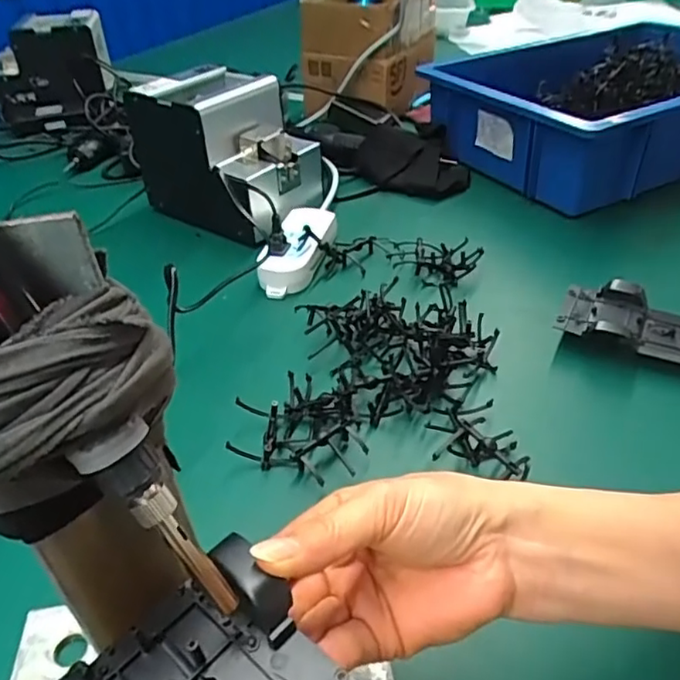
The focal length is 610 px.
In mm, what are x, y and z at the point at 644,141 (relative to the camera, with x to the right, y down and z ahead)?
(330, -215, 666)

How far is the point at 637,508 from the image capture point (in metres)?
0.280

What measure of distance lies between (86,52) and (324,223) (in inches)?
24.78

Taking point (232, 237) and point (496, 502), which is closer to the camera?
point (496, 502)

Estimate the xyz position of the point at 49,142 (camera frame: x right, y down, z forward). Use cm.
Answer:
(-43.7, -29.7, 92.5)

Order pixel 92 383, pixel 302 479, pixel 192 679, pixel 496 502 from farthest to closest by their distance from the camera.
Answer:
pixel 302 479 → pixel 496 502 → pixel 192 679 → pixel 92 383

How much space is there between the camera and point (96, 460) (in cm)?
17.9

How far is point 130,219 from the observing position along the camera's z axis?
739 millimetres

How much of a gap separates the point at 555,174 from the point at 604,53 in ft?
1.307

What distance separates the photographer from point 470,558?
24.5cm

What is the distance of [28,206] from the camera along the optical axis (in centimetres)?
81.9

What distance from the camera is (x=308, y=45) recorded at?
95.7 centimetres

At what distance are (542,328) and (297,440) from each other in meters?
0.245

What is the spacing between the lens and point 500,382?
1.630ft

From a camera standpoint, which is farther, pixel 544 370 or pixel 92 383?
pixel 544 370

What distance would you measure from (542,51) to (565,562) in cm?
87.9

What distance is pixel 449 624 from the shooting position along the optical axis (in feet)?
0.799

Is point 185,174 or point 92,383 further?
point 185,174

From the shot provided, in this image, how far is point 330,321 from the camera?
20.05 inches

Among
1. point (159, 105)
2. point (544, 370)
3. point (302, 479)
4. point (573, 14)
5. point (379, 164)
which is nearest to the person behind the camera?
point (302, 479)

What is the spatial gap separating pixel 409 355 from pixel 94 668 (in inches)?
12.73

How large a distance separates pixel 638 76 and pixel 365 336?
62.4 centimetres

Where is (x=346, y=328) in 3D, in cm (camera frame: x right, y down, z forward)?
(0.6, -1.0, 53.9)
